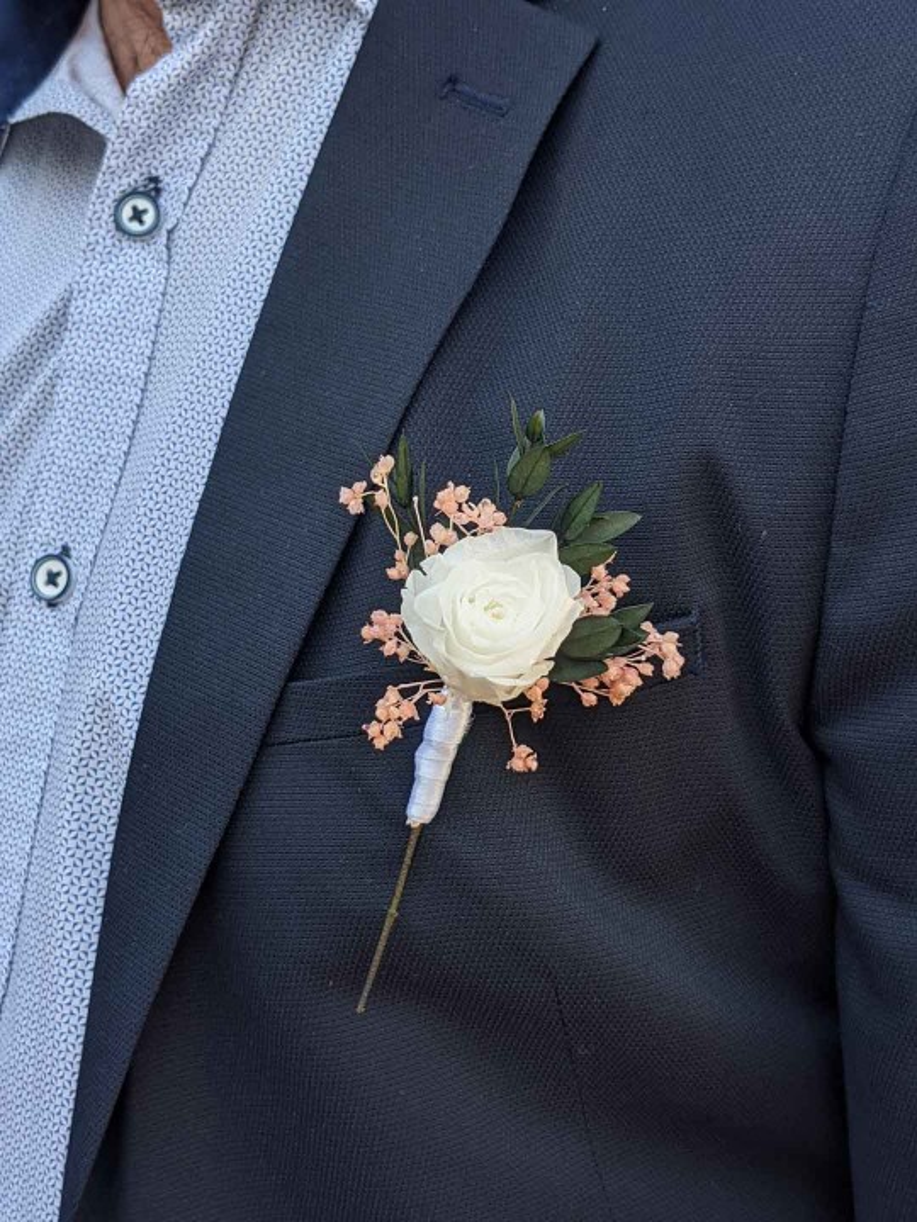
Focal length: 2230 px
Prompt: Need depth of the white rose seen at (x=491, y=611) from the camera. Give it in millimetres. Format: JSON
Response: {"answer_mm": 504}

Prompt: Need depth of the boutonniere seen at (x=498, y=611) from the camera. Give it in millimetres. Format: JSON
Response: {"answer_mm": 503}

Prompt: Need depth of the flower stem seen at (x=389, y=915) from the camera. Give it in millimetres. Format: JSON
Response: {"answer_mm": 548}

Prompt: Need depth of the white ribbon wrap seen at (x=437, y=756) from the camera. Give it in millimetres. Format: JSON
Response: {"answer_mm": 535}

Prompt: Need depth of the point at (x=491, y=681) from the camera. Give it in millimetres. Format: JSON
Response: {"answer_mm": 507}

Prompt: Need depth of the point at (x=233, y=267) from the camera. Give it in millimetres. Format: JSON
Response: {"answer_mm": 591}

